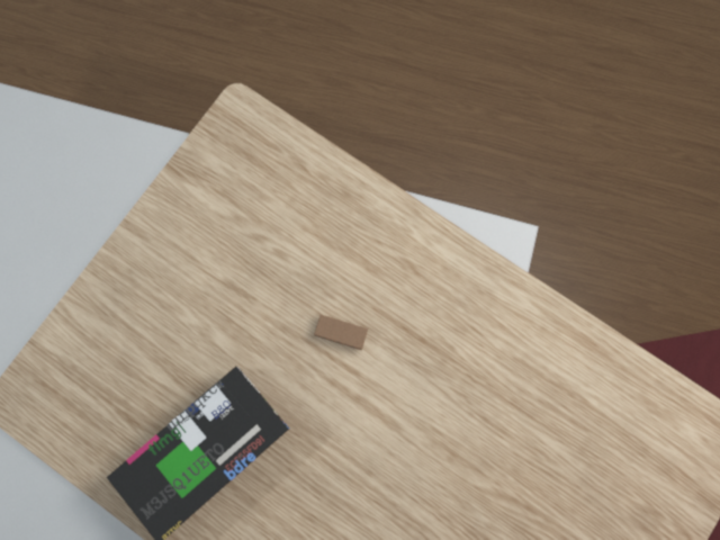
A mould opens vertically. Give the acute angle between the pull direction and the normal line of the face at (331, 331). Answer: 0 deg
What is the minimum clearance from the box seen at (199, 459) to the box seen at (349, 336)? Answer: 7.9cm
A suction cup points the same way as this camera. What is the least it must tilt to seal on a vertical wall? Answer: 78 deg
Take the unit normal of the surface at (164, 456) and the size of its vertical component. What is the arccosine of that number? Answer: 0 deg
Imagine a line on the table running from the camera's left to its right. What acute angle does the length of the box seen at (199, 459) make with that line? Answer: 42 deg
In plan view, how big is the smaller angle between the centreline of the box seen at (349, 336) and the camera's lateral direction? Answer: 16 deg
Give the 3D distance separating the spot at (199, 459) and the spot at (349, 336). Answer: 18.8cm
